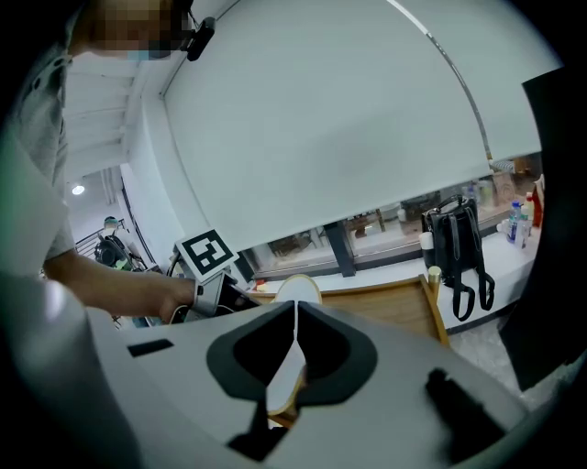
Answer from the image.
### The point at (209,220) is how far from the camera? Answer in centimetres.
Around 101.5cm

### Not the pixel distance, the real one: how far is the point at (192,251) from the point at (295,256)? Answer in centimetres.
Around 113.9cm

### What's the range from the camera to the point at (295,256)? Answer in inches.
Around 50.0in

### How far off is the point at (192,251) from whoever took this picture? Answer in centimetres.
Around 15.3cm

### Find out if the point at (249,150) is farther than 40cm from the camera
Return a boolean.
True

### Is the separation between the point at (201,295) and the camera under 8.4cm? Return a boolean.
False

